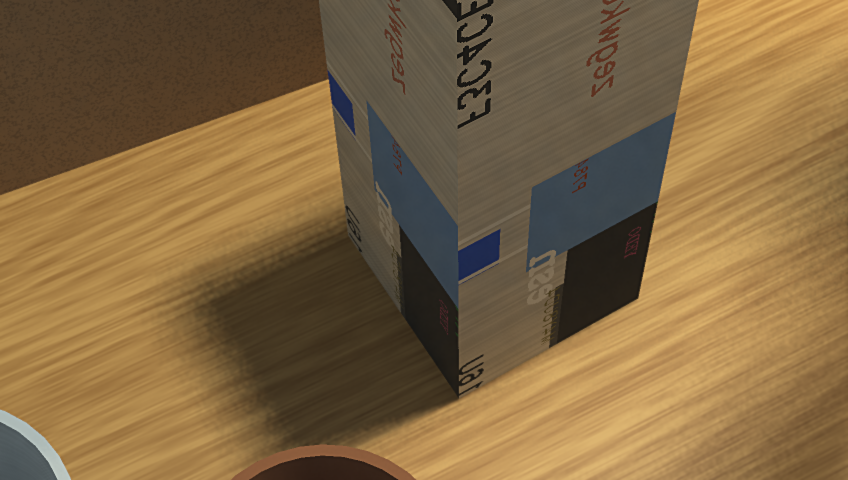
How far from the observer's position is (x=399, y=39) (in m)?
0.36

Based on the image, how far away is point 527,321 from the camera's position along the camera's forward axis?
0.46 metres

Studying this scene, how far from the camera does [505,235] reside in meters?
0.41

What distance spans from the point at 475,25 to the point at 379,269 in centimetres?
18.0

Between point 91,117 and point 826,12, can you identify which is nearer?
point 91,117

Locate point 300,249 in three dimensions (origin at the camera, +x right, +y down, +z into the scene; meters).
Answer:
(-0.042, 0.003, 0.512)

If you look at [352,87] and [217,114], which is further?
[217,114]

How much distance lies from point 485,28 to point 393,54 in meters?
0.05

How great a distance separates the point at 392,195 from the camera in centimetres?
43.7

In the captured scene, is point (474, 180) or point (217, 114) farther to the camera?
point (217, 114)

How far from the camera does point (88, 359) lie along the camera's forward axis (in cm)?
49.2

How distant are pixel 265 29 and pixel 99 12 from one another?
2.43 inches

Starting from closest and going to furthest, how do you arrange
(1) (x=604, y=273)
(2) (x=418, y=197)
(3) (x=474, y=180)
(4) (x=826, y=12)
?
(3) (x=474, y=180) → (2) (x=418, y=197) → (1) (x=604, y=273) → (4) (x=826, y=12)

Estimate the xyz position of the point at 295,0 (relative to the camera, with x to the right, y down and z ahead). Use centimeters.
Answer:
(-4.3, -8.0, 50.7)

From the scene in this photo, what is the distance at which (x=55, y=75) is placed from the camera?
19.25 inches

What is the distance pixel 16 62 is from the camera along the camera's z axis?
18.77 inches

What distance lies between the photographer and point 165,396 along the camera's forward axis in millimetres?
485

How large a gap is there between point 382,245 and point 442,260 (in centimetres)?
5.8

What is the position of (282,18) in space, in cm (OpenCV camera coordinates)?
(-4.8, -7.5, 51.2)

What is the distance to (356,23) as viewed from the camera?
15.28 inches

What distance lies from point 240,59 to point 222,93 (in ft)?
0.06

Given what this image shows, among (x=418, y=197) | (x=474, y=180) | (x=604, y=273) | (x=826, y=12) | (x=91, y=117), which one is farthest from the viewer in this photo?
(x=826, y=12)

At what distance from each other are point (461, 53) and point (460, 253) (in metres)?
0.09
